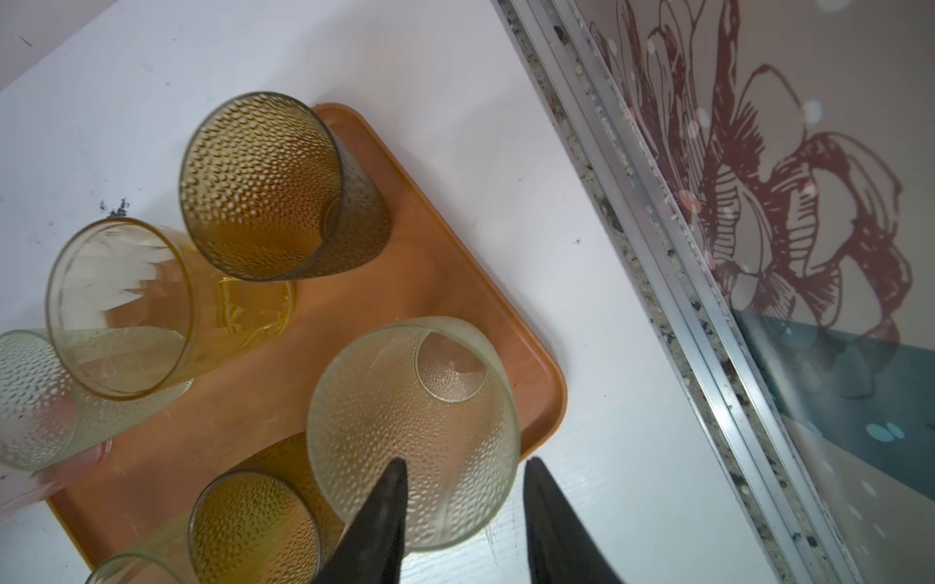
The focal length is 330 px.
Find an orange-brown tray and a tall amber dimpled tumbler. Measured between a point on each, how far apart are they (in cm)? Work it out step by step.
Orange-brown tray: at (241, 408), depth ≈ 25.2 cm
Tall amber dimpled tumbler: at (284, 208), depth ≈ 19.7 cm
Difference in the image plane ≈ 14.7 cm
Depth difference = 25.2 − 19.7 = 5.5 cm
Total distance = √(difference in the image plane² + depth difference²) = √(14.7² + 5.5²) = 15.7 cm
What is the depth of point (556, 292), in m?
0.226
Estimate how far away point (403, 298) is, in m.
0.235
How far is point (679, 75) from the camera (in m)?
0.191
